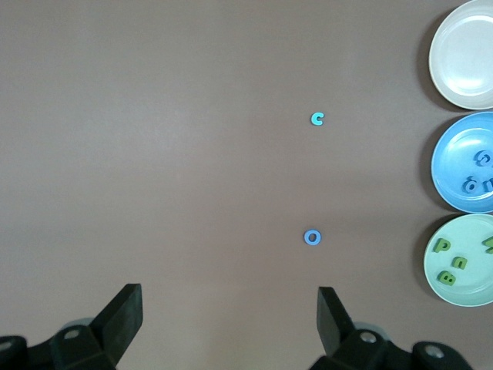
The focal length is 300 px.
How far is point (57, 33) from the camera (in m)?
0.582
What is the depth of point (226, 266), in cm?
64.0
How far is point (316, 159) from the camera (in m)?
0.605
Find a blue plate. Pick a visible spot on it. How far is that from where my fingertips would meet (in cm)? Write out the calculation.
Where the fingertips would meet: pixel (230, 301), depth ≈ 16.4 cm
Blue plate: pixel (463, 154), depth ≈ 58.9 cm
Ahead = object depth - fingertip depth = 58.9 - 16.4 = 42.5 cm
Right of the fingertips ≈ 43.7 cm
Down from the fingertips ≈ -12.9 cm
Straight-line distance = √(ahead² + right² + down²) = √(42.5² + 43.7² + (-12.9)²) = 62.3 cm
